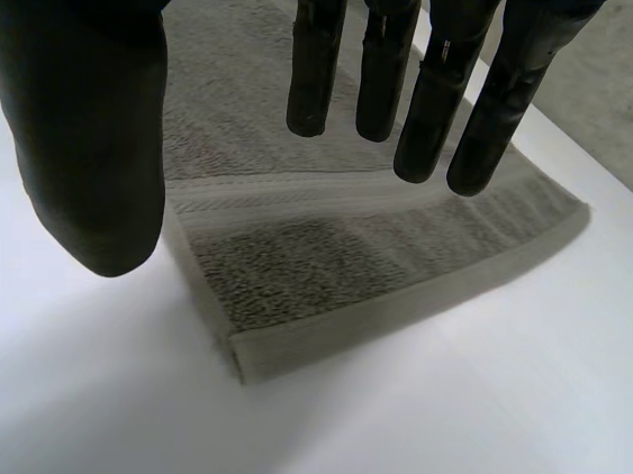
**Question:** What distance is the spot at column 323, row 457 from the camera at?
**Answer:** The camera is 16 cm from the spot at column 323, row 457.

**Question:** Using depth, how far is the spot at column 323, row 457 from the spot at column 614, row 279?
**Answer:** Best guess: 33 cm.

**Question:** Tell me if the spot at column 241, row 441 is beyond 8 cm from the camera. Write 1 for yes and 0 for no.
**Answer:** 1

